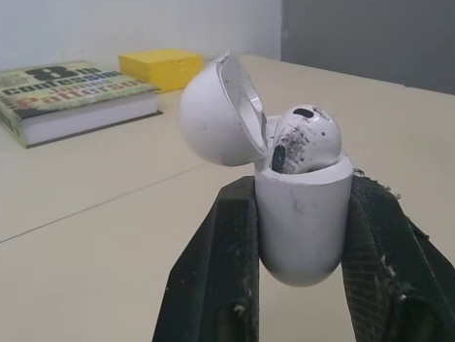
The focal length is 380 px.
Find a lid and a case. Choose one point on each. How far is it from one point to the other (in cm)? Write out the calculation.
Lid: at (212, 113), depth ≈ 7.0 cm
Case: at (297, 234), depth ≈ 7.5 cm
Difference in the image plane ≈ 2.8 cm
Depth difference = 7.5 - 7.0 = 0.5 cm
Straight-line distance = √(difference in the image plane² + depth difference²) = √(2.8² + 0.5²) = 2.8 cm
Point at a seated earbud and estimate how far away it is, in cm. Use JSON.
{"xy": [304, 140], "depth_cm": 7.3}
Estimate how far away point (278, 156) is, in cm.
7.4
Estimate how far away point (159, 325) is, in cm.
5.8
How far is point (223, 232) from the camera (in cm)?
6.7
